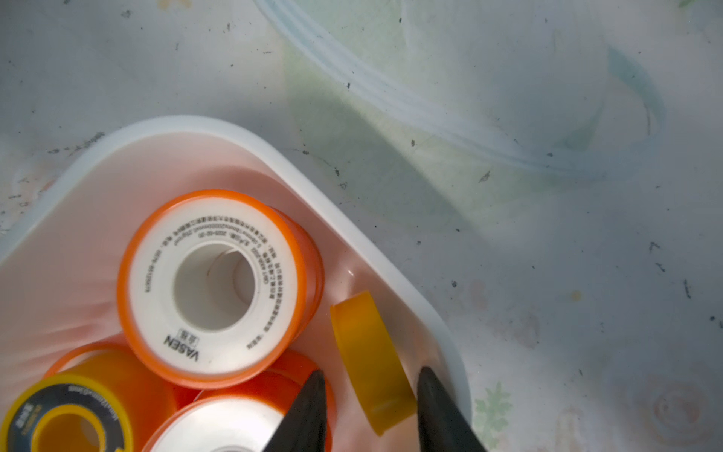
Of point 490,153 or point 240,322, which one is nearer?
point 240,322

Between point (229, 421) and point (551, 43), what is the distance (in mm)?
263

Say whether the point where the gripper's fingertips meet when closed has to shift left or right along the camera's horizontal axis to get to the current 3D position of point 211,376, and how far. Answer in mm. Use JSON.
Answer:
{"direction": "left", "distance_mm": 59}

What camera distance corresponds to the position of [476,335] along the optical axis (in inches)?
6.07

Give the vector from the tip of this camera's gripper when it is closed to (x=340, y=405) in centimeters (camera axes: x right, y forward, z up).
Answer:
(-1.4, 5.2, -4.2)

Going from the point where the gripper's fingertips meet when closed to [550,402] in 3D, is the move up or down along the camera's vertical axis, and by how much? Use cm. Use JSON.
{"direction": "down", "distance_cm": 4.5}

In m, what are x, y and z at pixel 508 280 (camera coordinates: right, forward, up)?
(0.089, 0.156, -0.027)

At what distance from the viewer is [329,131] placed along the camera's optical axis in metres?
0.16

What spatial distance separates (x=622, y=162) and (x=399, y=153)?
0.468ft

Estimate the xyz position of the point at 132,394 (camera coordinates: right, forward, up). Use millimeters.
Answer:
(-99, 108, -64)

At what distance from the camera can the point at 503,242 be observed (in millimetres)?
157

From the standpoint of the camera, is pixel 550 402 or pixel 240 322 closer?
pixel 240 322

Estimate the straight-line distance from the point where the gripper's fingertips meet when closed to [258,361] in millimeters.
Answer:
42

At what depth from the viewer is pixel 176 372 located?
96mm

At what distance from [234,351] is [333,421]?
0.256ft

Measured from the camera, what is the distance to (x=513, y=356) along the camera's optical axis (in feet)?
0.51

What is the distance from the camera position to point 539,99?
16.3cm

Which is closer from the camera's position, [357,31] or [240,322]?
[240,322]

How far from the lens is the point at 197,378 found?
9.6 cm

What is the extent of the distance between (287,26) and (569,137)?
191mm

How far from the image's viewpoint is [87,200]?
9.4 cm

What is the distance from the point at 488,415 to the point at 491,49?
21.3 centimetres

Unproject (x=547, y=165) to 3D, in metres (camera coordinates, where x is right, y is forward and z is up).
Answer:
(0.116, 0.160, 0.040)

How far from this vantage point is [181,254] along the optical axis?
3.91 inches
